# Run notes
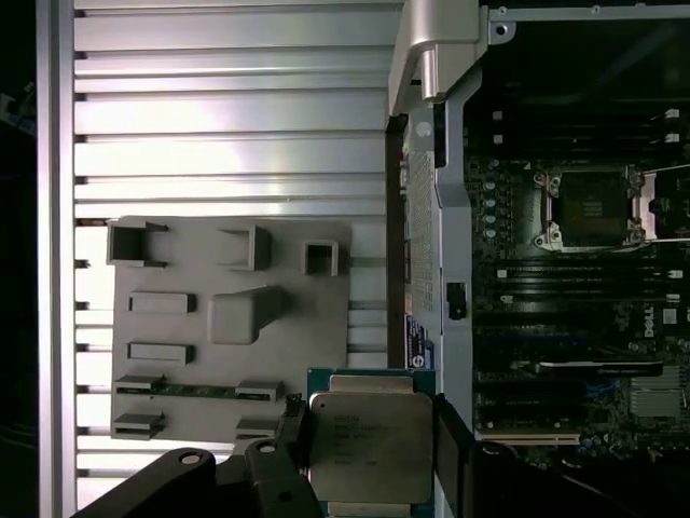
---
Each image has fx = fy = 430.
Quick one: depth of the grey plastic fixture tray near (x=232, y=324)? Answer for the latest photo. Approx. 25.3 centimetres
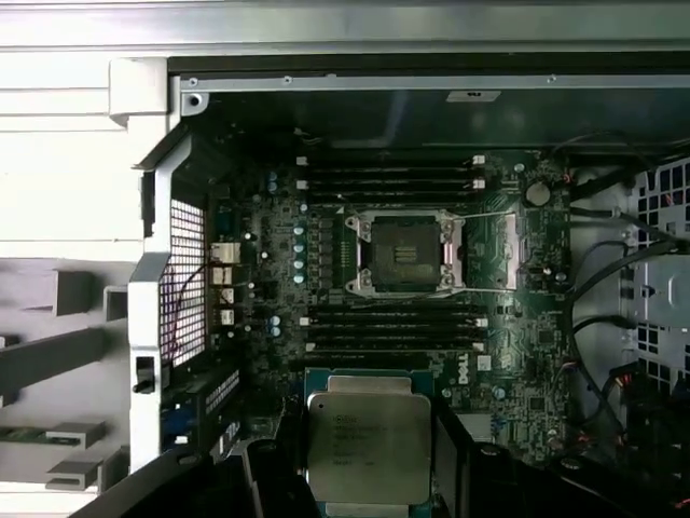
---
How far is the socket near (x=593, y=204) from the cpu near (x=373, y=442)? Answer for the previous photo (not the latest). Approx. 33.0 centimetres
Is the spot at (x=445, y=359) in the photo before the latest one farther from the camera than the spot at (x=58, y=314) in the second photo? No
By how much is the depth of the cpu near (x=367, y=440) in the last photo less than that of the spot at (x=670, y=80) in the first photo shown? 18.2 centimetres
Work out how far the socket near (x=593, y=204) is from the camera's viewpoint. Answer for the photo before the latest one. Approx. 37.1 centimetres
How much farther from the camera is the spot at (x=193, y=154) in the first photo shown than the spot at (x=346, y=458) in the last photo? 25.6 centimetres
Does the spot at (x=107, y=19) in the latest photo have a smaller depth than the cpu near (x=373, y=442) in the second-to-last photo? No
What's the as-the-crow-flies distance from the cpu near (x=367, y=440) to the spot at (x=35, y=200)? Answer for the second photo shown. Approx. 41.1 centimetres
